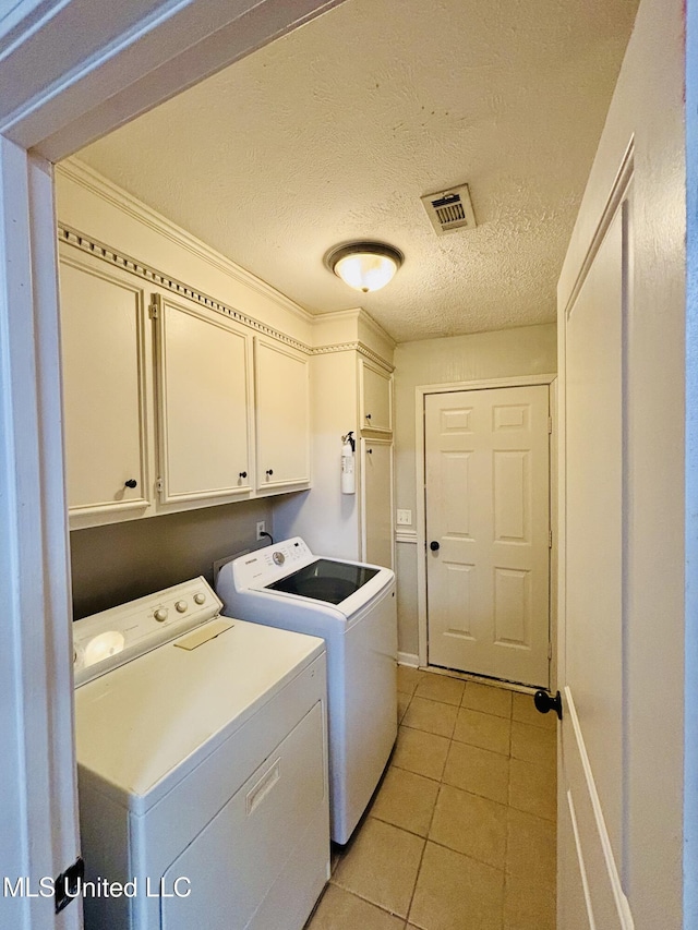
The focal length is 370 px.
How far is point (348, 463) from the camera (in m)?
2.145
